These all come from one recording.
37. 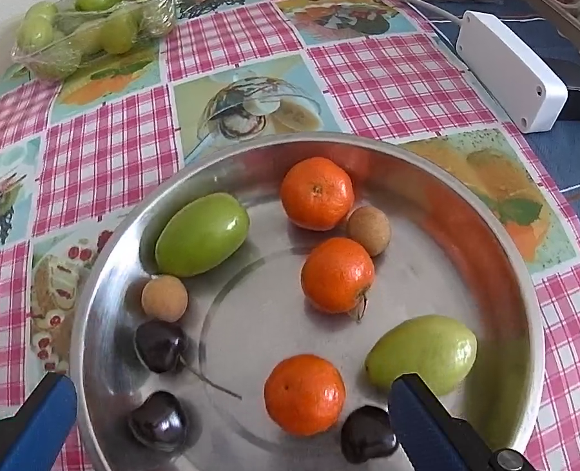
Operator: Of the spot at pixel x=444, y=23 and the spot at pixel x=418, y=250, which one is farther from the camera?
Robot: Looks like the spot at pixel x=444, y=23.
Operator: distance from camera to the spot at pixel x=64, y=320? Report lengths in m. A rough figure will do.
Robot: The spot at pixel x=64, y=320 sits about 0.22 meters away.
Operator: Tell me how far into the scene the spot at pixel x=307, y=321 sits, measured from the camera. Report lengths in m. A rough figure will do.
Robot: I'd say 0.21 meters.
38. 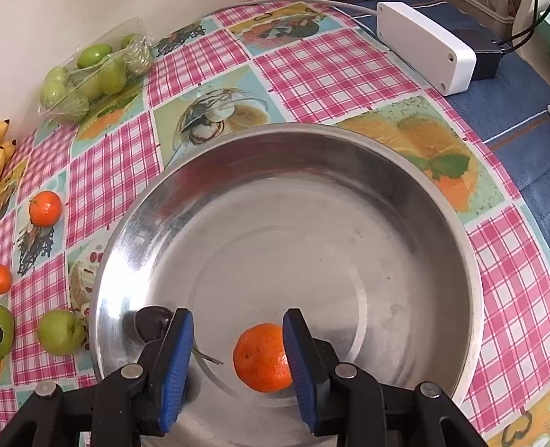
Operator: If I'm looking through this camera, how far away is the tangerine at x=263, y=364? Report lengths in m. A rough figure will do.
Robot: About 0.13 meters from the camera.
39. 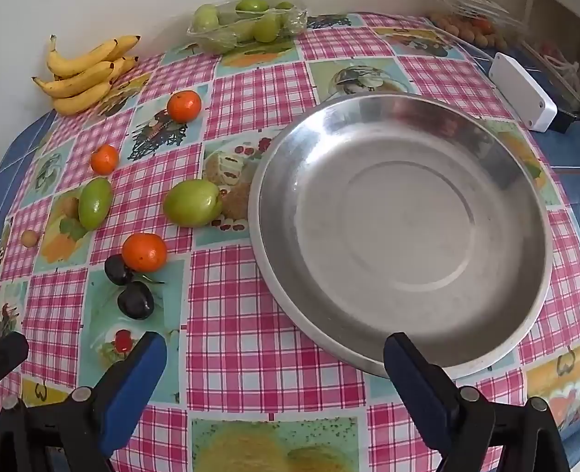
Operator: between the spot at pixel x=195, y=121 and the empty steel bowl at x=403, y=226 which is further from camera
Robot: That's the spot at pixel x=195, y=121.
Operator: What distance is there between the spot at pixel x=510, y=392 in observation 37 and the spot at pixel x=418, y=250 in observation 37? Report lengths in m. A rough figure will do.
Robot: It comes to 0.10 meters.
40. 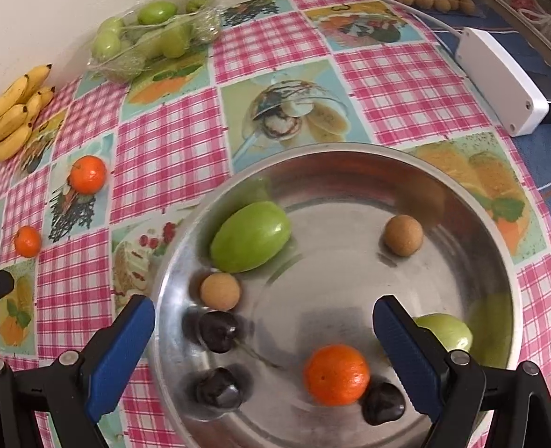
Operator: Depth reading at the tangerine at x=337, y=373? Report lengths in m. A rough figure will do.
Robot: Its depth is about 0.14 meters.
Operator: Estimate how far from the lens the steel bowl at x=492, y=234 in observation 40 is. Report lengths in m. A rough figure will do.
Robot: I'd say 0.14 meters.
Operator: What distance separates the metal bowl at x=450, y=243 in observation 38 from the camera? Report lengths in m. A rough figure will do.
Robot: Depth: 0.14 meters.
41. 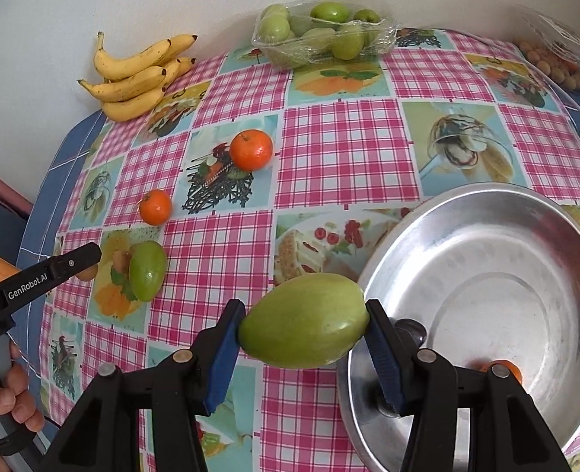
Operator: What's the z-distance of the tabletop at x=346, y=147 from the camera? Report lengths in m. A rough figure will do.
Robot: Maybe 0.23 meters.
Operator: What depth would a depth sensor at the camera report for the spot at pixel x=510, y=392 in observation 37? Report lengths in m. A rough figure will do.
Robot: Roughly 0.16 meters.
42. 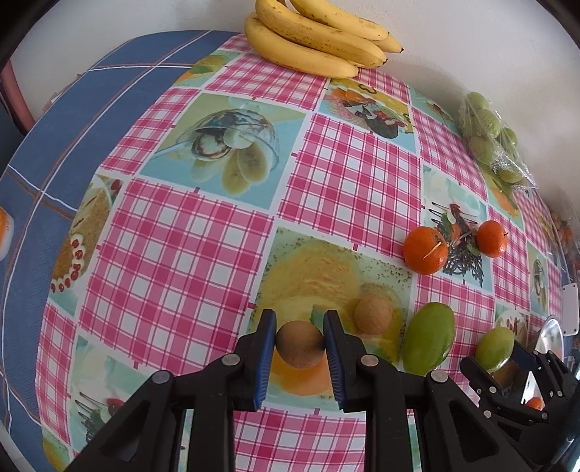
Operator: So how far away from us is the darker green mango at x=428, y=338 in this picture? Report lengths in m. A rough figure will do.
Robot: Estimated at 0.12 meters.
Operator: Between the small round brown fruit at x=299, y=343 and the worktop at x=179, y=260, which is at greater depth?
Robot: Farther: the worktop
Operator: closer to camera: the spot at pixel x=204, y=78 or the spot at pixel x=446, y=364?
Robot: The closer one is the spot at pixel x=446, y=364.
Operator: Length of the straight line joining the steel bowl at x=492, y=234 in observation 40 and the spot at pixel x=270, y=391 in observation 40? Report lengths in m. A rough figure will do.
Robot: Around 0.17 meters, point to point.
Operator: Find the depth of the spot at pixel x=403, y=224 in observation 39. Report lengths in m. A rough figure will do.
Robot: Depth: 0.21 meters.
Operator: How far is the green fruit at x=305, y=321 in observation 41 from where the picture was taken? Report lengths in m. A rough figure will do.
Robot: Around 0.09 meters.
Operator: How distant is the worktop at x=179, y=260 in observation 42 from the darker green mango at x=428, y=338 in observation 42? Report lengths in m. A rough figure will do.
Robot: 0.17 meters or so.
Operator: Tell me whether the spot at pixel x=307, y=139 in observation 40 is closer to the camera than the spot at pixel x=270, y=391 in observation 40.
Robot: nope
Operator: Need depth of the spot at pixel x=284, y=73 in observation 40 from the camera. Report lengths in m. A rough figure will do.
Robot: About 0.26 meters from the camera.
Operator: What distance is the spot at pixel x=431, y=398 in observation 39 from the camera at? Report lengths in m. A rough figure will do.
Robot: That's 0.06 meters.
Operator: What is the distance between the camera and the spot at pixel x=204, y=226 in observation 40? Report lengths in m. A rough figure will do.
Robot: Close to 0.19 meters.
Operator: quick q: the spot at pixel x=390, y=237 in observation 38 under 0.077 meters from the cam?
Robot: nope
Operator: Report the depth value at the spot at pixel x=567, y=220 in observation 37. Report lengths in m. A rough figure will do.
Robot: The depth is 0.23 meters.
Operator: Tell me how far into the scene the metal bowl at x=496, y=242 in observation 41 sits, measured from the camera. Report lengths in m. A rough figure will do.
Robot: Maybe 0.16 meters.
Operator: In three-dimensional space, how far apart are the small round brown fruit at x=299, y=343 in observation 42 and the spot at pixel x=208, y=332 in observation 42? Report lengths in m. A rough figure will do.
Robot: Roughly 0.06 meters.
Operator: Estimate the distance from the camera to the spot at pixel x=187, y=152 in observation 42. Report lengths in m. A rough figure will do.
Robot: Estimated at 0.17 meters.
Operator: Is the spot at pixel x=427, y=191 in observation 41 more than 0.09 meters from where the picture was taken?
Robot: yep
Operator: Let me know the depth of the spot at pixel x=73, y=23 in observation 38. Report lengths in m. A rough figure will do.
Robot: Looks like 0.29 meters.
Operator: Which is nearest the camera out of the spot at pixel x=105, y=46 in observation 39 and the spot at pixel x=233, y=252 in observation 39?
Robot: It looks like the spot at pixel x=233, y=252 in observation 39 is nearer.
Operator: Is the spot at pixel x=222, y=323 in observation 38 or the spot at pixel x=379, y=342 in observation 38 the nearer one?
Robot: I'd say the spot at pixel x=379, y=342 in observation 38.
